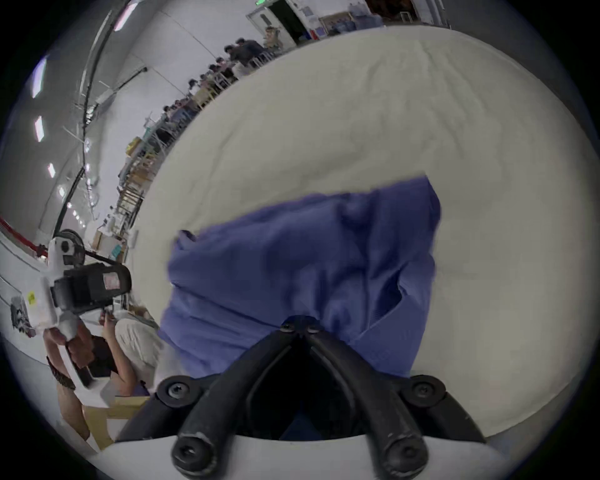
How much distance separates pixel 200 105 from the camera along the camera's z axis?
3.63m
